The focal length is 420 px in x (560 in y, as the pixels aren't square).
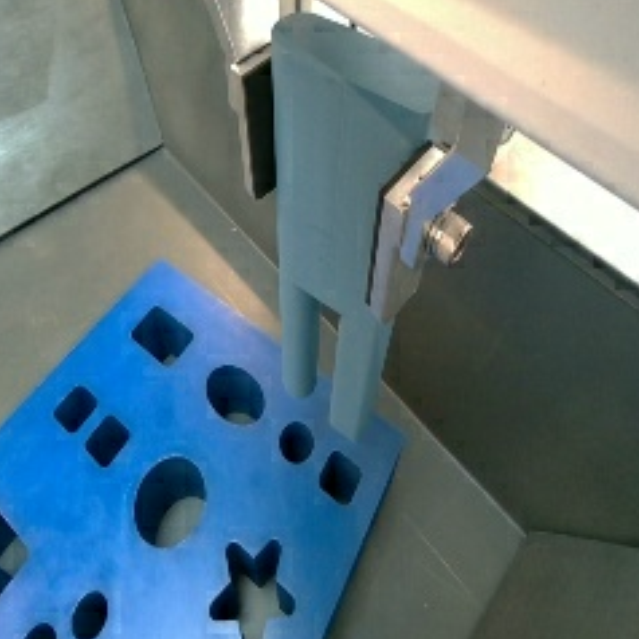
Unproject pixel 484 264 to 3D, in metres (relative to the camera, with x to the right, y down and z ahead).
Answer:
(0.107, -0.027, 0.273)

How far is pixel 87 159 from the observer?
463mm

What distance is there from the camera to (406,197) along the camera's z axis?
0.11m

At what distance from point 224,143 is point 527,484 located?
1.137 feet

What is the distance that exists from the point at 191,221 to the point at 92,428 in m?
0.22

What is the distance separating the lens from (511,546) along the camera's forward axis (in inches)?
11.70

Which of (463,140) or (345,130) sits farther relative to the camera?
(345,130)

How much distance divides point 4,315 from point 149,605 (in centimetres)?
27.9

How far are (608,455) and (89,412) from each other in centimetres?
34.0

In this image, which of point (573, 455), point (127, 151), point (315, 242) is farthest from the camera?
point (127, 151)

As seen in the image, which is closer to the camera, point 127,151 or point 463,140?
point 463,140

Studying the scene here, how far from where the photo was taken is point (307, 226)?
0.537 ft

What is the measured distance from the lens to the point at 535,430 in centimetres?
27.8

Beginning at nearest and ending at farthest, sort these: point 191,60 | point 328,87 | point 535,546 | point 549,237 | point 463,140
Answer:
point 463,140
point 328,87
point 549,237
point 535,546
point 191,60

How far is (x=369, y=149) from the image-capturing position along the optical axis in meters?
0.13

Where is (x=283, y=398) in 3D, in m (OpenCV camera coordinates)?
(-0.025, 0.041, 0.291)

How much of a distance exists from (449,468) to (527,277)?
127 millimetres

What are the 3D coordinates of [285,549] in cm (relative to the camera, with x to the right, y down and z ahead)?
(-2.0, 9.9, 24.2)

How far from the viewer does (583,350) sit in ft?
0.80

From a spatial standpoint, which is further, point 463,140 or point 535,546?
point 535,546

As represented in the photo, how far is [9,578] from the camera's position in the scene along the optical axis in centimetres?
25.3

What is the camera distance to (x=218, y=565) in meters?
0.24

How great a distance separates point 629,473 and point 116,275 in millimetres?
423
